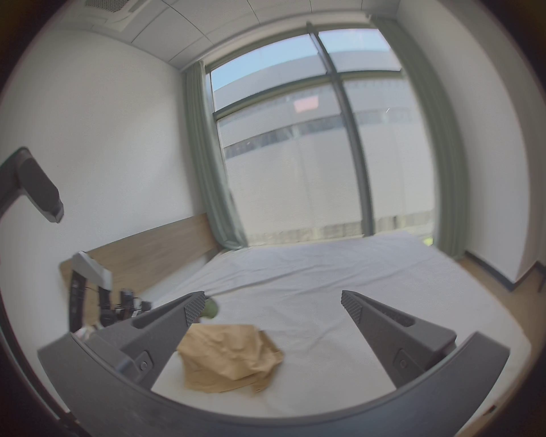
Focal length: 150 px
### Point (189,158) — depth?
149.0cm.

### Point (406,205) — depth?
109.1cm.

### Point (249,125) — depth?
148.6cm.

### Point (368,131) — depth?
109.3cm.

